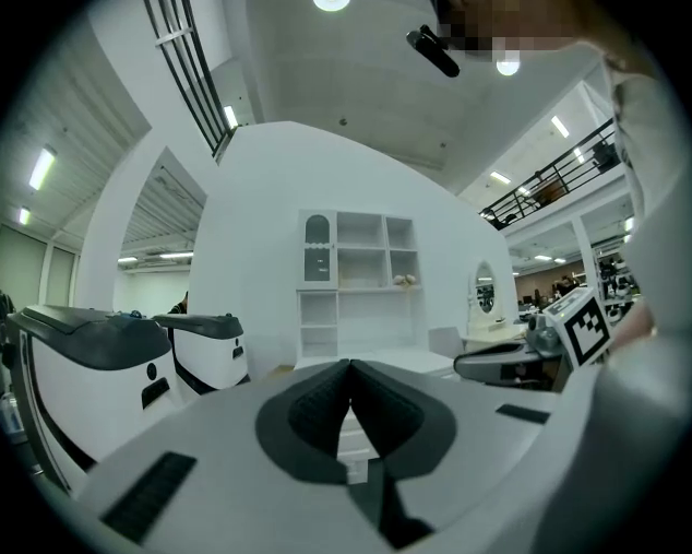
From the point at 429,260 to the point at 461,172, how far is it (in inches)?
191.79

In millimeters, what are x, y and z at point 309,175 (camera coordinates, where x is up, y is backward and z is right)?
(1096, -1595, -394)

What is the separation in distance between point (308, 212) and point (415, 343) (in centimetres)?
141.3

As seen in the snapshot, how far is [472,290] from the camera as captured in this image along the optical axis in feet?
5.03

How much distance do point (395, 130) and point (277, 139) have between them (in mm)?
3569

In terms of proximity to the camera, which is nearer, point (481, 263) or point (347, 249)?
point (347, 249)

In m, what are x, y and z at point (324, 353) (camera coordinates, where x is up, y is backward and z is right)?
(-0.604, -1.225, -0.169)

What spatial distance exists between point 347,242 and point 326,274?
19.04 inches

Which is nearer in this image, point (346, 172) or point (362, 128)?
point (346, 172)

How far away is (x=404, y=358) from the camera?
1.02 metres

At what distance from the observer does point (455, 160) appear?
13.168ft

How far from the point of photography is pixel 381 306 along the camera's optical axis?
4.619 feet

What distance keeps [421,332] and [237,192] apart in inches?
88.52

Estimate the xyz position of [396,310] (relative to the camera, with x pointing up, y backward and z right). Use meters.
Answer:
(-0.303, -1.417, 0.453)

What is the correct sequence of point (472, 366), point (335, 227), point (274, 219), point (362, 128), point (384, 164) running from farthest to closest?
point (362, 128)
point (384, 164)
point (274, 219)
point (335, 227)
point (472, 366)

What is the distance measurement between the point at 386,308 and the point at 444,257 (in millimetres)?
858

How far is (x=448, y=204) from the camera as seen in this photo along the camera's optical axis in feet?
5.83

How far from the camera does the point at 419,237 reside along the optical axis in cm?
158.6

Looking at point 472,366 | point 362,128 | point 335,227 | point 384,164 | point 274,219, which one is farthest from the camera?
point 362,128

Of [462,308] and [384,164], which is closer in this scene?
[462,308]

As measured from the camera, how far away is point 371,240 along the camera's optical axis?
1507 mm

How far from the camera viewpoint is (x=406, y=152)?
4.05 metres

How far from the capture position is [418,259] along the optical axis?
1.27 m
